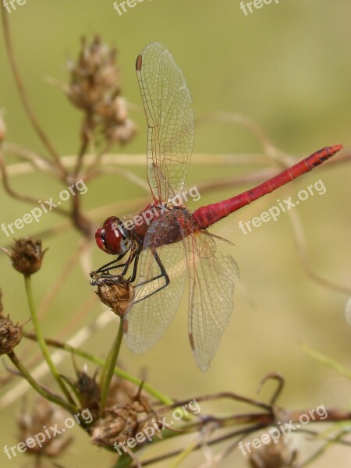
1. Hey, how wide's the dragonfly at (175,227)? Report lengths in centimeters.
4.9 centimeters.
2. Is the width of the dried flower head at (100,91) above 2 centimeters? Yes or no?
No.
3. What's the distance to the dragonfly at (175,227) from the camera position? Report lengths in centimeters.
13.8 centimeters.
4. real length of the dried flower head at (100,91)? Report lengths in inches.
0.7 inches.
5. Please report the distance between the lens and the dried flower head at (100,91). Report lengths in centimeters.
14.7 centimeters.
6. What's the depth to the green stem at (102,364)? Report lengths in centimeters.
11.3 centimeters.
